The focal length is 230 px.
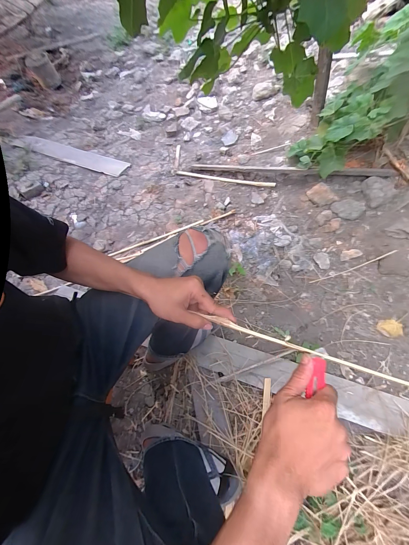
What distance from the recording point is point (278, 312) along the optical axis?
844mm

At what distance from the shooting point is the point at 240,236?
1008 millimetres

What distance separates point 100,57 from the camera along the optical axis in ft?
5.88

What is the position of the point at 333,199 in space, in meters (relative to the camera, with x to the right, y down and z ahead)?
(0.543, -0.309, 0.989)

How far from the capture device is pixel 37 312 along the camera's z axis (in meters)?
0.49

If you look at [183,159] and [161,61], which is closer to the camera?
[183,159]

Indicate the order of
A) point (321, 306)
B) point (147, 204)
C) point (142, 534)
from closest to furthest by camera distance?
point (142, 534)
point (321, 306)
point (147, 204)

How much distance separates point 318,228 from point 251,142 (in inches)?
23.97

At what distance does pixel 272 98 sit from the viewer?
50.36 inches

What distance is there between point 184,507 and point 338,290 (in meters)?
0.77

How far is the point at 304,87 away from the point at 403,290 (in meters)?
0.72

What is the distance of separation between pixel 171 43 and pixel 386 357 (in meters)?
2.29

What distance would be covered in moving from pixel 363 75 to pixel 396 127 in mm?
447

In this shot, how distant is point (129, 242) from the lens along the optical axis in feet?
3.31

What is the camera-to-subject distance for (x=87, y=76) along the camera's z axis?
1.72 m

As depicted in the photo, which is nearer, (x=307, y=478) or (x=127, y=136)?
(x=307, y=478)

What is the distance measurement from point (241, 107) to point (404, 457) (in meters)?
1.63

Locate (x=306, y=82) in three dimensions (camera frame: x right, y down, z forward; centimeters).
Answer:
(24.8, -46.4, 57.2)

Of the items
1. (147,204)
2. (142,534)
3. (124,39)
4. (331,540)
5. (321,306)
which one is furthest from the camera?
(124,39)

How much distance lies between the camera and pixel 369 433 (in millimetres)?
660

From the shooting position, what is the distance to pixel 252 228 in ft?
3.36

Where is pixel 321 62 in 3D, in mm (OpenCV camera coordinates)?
(455, -816, 910)

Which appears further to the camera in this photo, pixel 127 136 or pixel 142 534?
pixel 127 136
